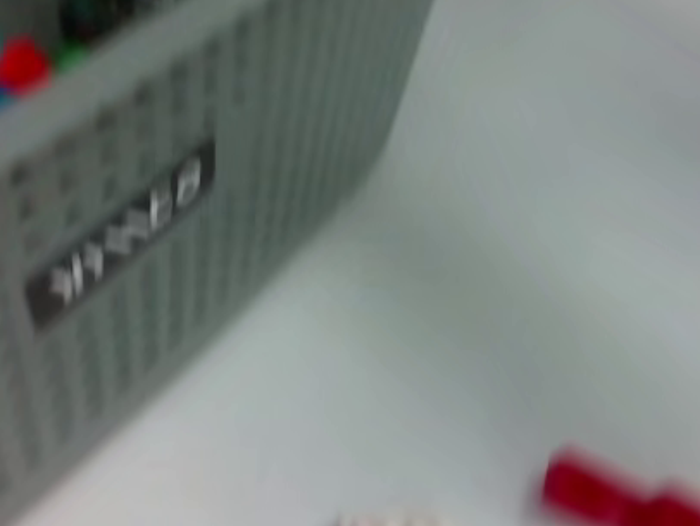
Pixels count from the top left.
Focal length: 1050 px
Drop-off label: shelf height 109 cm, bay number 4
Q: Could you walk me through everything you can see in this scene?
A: A grey plastic basket with slotted sides and a dark label stands on a pale, plain surface, with some colourful items just visible inside it. A blurry red object lies at the bottom right, and something pale peeks in at the bottom edge. The whole picture is rather out of focus.
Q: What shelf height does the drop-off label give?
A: 109 cm
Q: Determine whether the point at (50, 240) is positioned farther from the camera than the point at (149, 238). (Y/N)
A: N.
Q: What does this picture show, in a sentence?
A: It is a blurry close view of a grey slotted basket with a dark label on a pale surface, with a red object near the lower right corner.
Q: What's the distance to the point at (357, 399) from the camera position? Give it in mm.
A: 328 mm.
